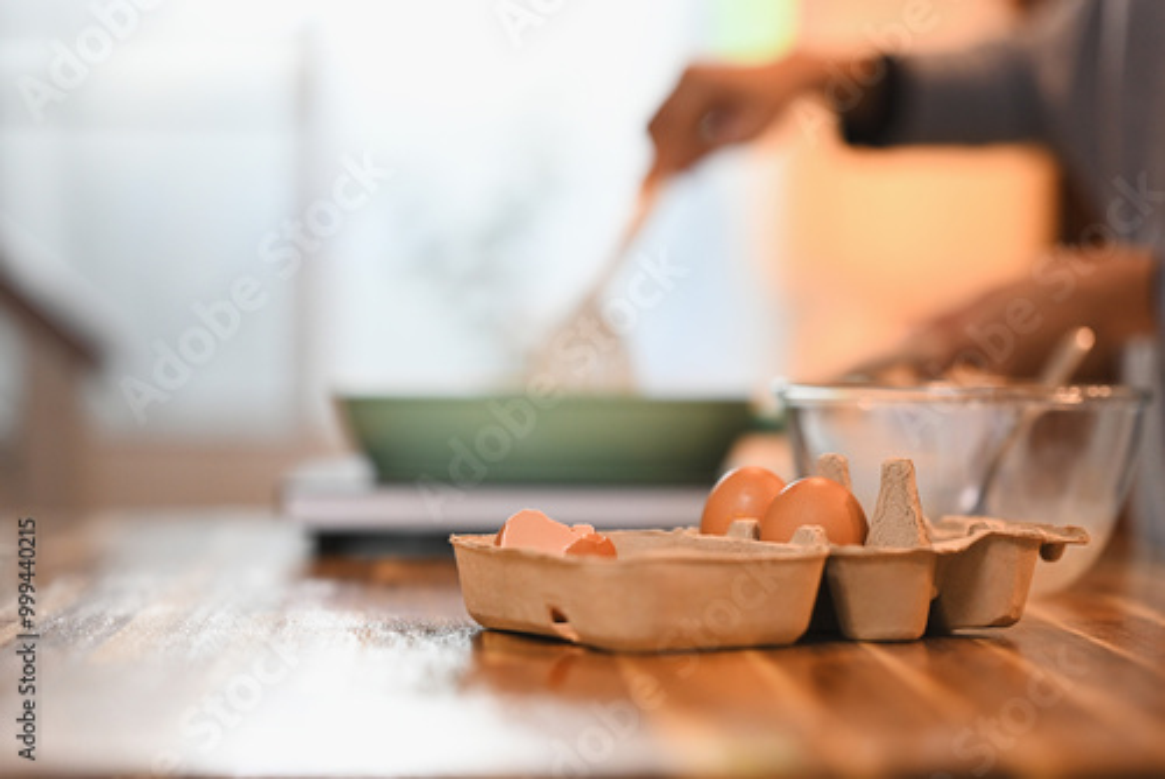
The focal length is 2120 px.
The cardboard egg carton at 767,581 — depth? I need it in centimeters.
roughly 94.5 centimeters
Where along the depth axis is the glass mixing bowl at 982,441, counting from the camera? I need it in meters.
roughly 1.147 meters
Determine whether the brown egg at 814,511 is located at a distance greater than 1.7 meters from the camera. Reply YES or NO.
NO
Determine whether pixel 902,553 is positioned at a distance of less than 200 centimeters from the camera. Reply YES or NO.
YES
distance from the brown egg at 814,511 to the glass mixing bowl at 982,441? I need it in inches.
roughly 7.3 inches
